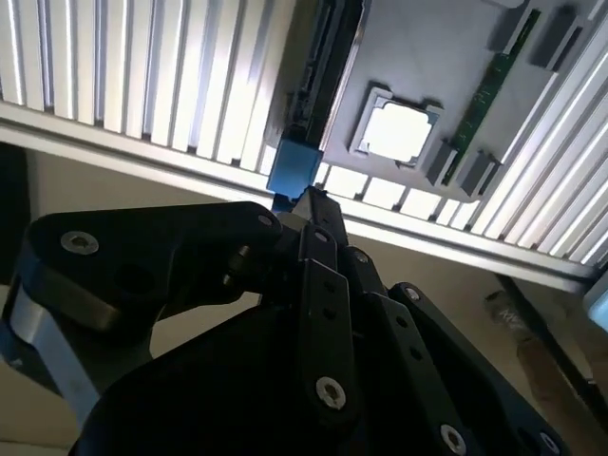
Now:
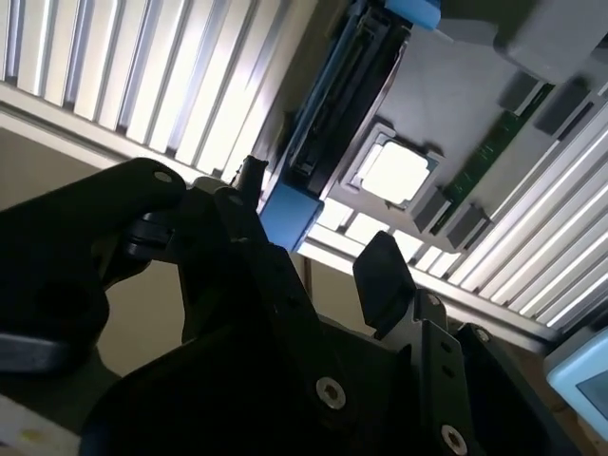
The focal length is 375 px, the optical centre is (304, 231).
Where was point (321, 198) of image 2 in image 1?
[321, 148]
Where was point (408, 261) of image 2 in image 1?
[427, 218]
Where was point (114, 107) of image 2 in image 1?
[137, 116]
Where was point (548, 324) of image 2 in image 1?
[582, 261]
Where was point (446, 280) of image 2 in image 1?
[469, 231]
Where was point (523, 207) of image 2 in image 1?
[533, 146]
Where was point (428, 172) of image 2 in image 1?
[431, 126]
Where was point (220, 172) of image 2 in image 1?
[238, 161]
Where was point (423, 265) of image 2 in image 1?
[443, 219]
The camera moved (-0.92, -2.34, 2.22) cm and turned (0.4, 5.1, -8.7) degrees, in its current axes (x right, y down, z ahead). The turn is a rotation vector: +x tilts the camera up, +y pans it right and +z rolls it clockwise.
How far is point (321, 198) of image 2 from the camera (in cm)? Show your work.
In image 1: (321, 148)
Lens distortion: small
Without the rotation = (321, 148) rotated by (-0.4, -5.1, 8.7) degrees = (300, 152)
Parallax in y = 152 - 198 = -46 px
Pixels from centre = 152 - 231 = -79 px
Depth = (focal length · move down - pixels from centre · move ahead) / parallax = (375 · (-2.34) - (-79) · 2.22) / (-46) = (-877.5 - (-175.38)) / (-46) = -702.12 / (-46) = 15.3 cm
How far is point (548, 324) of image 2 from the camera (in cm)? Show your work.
In image 1: (582, 261)
Lens distortion: small
Without the rotation = (582, 261) rotated by (-0.4, -5.1, 8.7) degrees = (526, 299)
Parallax in y = 299 - 324 = -25 px
Pixels from centre = 299 - 231 = 68 px
Depth = (focal length · move down - pixels from centre · move ahead) / parallax = (375 · (-2.34) - 68 · 2.22) / (-25) = (-877.5 - 150.96) / (-25) = -1028.46 / (-25) = 41.1 cm
